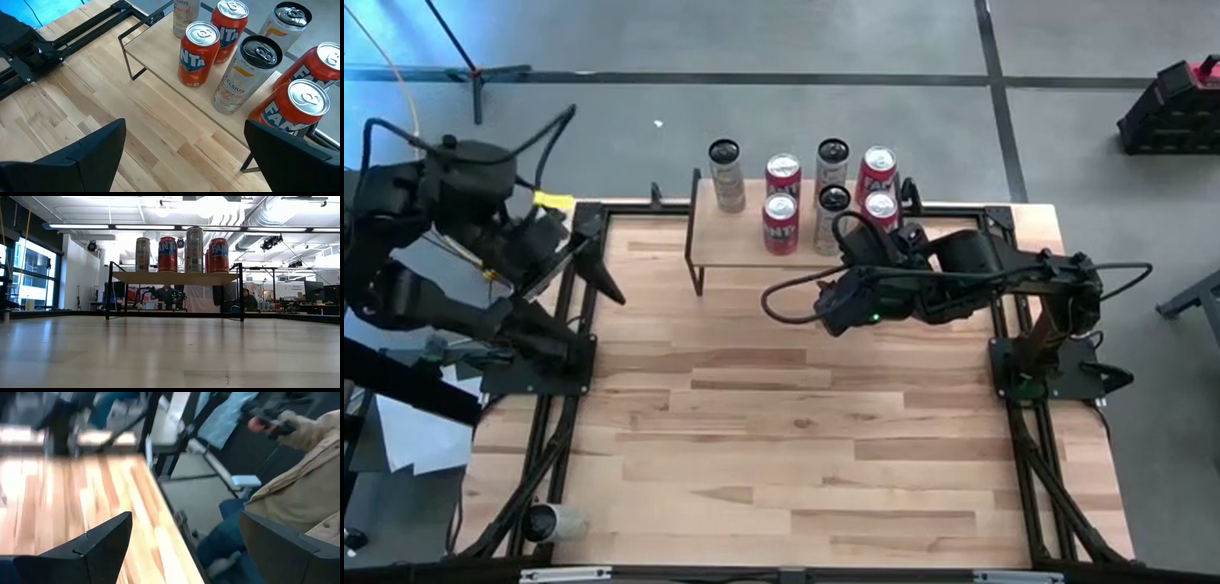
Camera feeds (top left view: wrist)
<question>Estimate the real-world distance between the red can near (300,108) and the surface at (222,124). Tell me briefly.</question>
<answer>About 14.0 cm, straight-line.</answer>
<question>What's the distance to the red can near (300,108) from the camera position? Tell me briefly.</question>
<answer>Looks like 22.0 cm.</answer>
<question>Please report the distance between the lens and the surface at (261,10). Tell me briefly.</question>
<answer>It's about 206.4 cm away.</answer>
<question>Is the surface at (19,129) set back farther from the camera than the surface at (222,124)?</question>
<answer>yep</answer>
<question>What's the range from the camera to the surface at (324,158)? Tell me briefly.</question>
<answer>It's about 6.0 cm away.</answer>
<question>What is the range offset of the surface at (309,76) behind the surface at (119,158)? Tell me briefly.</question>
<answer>The surface at (309,76) is farther by 18.1 cm.</answer>
